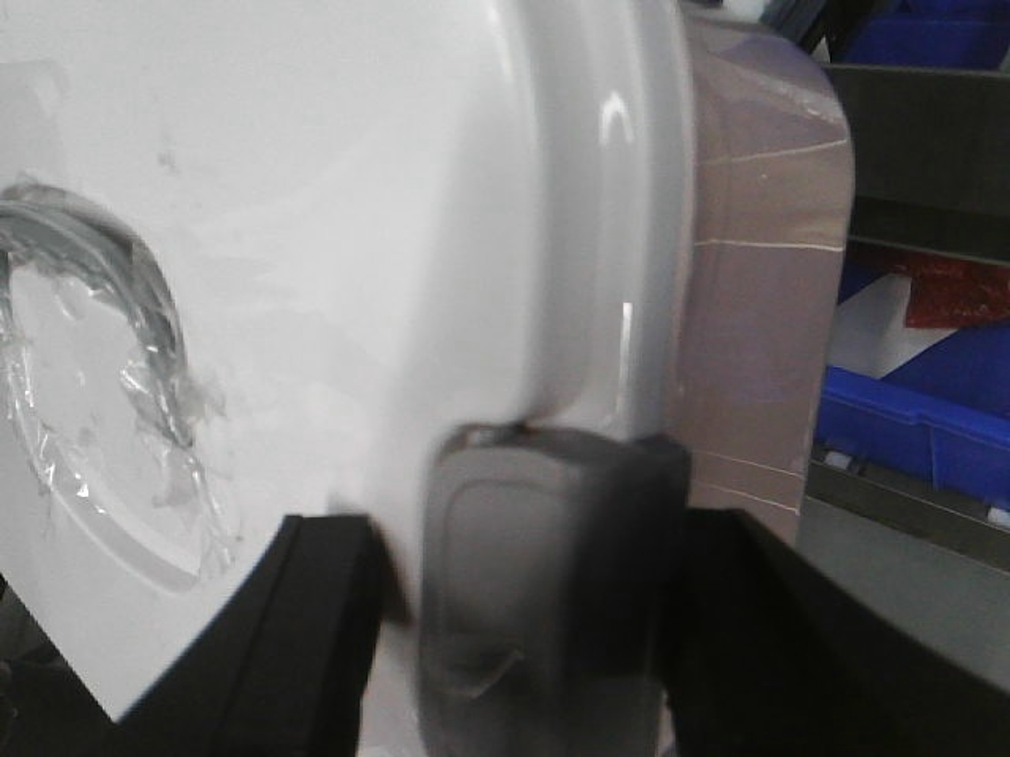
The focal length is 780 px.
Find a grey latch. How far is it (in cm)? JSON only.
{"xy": [537, 552], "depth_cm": 8.5}
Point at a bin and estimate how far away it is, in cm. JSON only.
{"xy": [284, 190], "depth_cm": 11.1}
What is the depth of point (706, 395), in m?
0.155
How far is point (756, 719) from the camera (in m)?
0.072
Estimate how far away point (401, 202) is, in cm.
9.9
